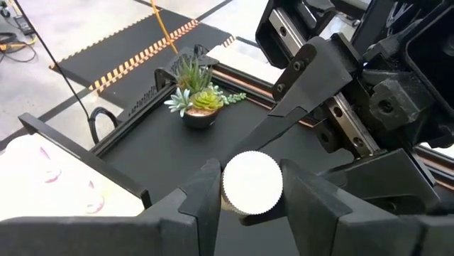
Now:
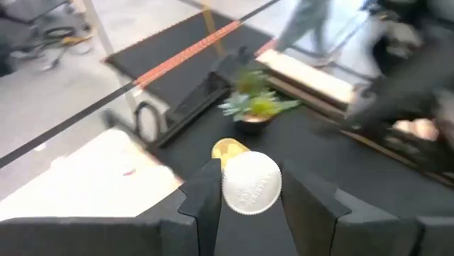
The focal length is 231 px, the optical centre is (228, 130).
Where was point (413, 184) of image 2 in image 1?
hidden
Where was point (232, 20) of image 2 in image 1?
[189, 20]
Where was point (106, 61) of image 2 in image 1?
[54, 68]
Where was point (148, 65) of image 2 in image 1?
[102, 70]
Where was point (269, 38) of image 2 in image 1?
[227, 35]
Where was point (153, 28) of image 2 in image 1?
[105, 31]
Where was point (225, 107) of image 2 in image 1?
[170, 103]
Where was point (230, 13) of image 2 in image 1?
[187, 13]
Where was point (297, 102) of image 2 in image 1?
[243, 94]
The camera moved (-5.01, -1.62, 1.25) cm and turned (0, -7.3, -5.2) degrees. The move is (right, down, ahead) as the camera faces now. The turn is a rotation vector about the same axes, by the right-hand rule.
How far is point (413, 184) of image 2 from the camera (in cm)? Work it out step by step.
Same point in image 1: hidden, so can't triangulate
Depth by eye ≈ 48.8 cm
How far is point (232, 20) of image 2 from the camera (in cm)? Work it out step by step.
Same point in image 1: (189, 20)
Lens distortion: small
With the camera's turn undone = (189, 20) rotated by (0, 7.3, 5.2) degrees = (229, 19)
Parallax in x = 229 − 232 = -3 px, too small to triangulate
Depth by eye ≈ 264.3 cm
